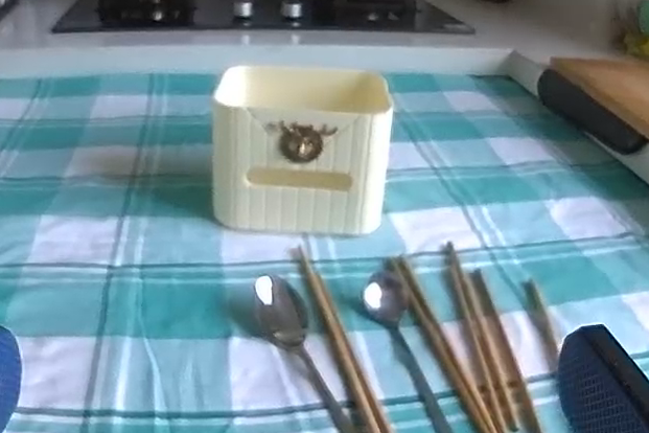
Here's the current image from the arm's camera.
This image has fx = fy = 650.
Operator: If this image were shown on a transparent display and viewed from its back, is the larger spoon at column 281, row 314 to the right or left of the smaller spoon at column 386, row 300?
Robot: right
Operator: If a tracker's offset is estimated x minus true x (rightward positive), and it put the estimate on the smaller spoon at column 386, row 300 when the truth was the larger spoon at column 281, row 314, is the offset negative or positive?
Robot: positive
